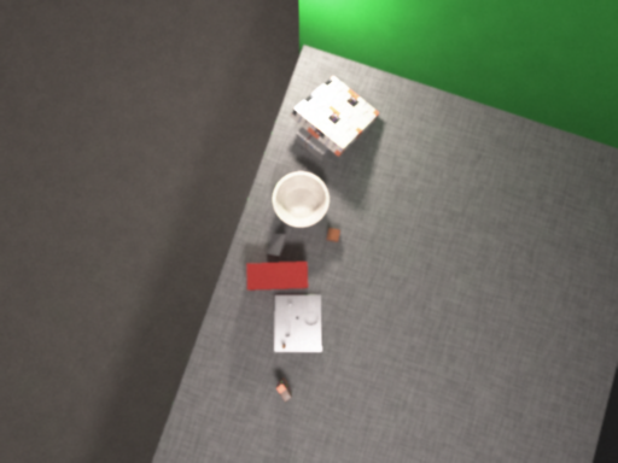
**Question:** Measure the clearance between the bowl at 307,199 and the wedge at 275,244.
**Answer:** 22 millimeters.

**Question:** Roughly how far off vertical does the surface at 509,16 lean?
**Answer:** 0 degrees.

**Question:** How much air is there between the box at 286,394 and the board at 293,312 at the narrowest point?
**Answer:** 54 millimeters.

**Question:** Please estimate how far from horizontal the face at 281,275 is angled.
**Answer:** 0 degrees.

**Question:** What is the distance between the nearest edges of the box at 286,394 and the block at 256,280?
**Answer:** 184 millimeters.

